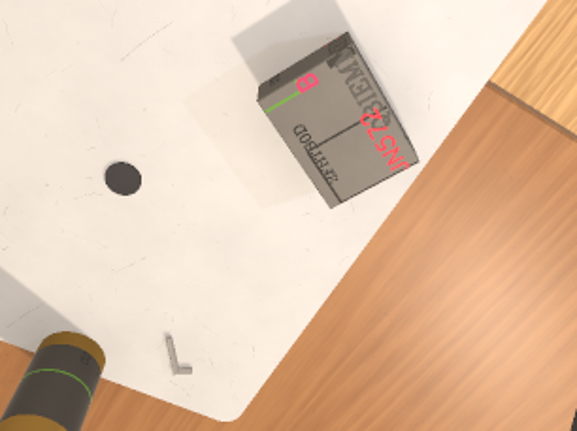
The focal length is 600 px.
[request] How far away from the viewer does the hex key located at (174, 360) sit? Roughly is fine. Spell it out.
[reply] fifty-one centimetres
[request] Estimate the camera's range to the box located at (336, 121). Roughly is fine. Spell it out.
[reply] thirty-seven centimetres
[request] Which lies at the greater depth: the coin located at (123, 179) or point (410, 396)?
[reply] point (410, 396)
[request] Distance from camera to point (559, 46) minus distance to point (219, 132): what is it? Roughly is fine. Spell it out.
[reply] seventy-four centimetres
